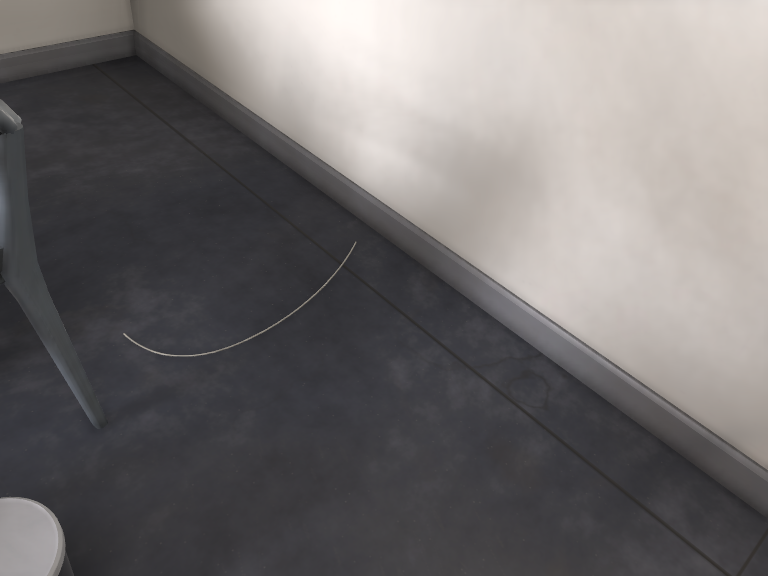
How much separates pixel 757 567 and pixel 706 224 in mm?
682

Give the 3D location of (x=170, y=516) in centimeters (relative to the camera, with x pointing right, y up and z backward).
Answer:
(-40.5, -43.3, -122.9)

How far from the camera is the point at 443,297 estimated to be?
1.775 metres

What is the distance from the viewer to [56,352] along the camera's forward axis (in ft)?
3.976

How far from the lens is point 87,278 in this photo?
5.546ft

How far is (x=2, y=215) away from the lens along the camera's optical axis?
101.0 centimetres

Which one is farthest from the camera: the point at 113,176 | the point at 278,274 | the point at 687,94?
the point at 113,176

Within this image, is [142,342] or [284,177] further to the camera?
[284,177]

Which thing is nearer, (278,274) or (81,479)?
(81,479)

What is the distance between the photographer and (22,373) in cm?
144.3

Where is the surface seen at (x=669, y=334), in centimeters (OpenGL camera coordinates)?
(60.3, -9.8, -136.9)

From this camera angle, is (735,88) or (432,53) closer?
(735,88)

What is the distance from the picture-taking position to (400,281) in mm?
1807

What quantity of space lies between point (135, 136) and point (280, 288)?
3.057ft

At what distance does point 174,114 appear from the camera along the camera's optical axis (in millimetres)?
2382

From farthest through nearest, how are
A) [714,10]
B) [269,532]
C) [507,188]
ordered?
[507,188] → [269,532] → [714,10]

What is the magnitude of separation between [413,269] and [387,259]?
0.083 metres

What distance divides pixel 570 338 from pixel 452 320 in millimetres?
308

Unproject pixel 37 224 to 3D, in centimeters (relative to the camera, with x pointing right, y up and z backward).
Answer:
(-98.0, 18.0, -183.4)

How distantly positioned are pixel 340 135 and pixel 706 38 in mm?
1082

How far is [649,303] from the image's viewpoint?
1.375m

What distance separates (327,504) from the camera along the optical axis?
1280mm

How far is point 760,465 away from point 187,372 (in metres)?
1.248
